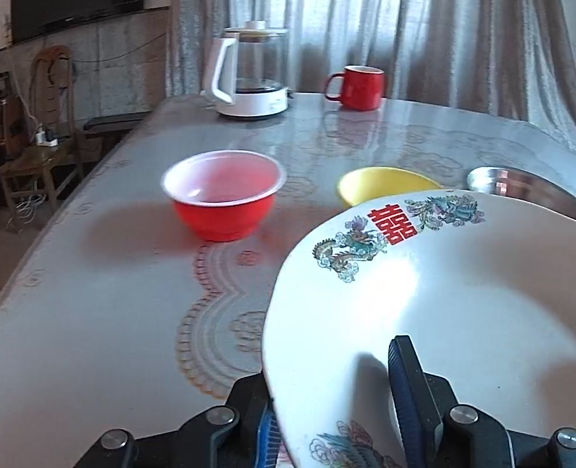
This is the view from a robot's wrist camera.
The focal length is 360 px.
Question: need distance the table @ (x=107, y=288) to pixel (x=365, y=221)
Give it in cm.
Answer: 23.3

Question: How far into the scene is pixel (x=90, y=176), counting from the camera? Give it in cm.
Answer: 45.7

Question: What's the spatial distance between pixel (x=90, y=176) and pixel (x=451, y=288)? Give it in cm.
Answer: 48.4

